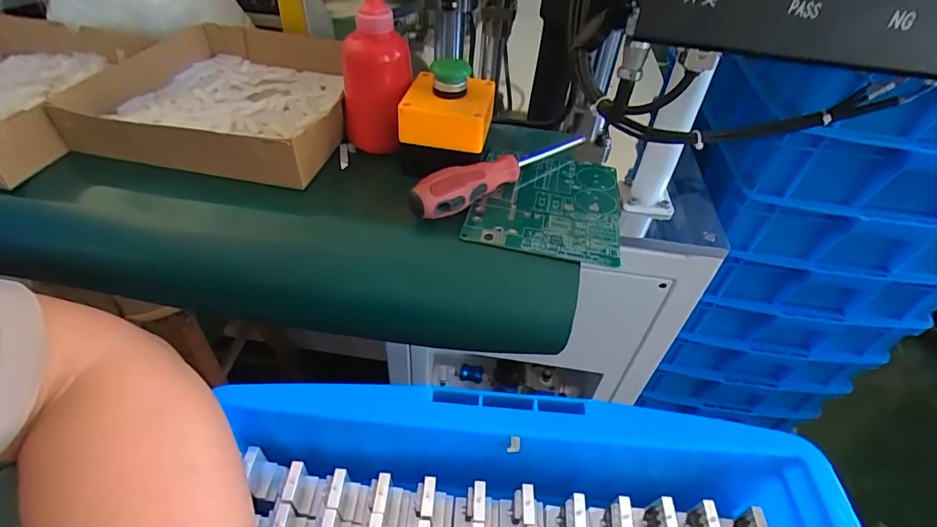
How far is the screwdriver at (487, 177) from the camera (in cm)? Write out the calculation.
Opposite edges: (411, 209), (581, 135)
Actual size parallel to the image plane ≈ 15.9 cm
Apparent size = √((581 - 411)² + (209 - 135)²) = 185 px
Focal length ≈ 460 px
Distance = focal length · actual size / apparent size = 460 · 15.9 / 185 = 39.5 cm
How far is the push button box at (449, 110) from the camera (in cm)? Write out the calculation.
Opposite edges: (397, 105), (493, 105)
Actual size parallel to the image plane ≈ 8.1 cm
Apparent size = 493 - 397 = 96 px
Distance = focal length · actual size / apparent size = 460 · 8.1 / 96 = 38.8 cm
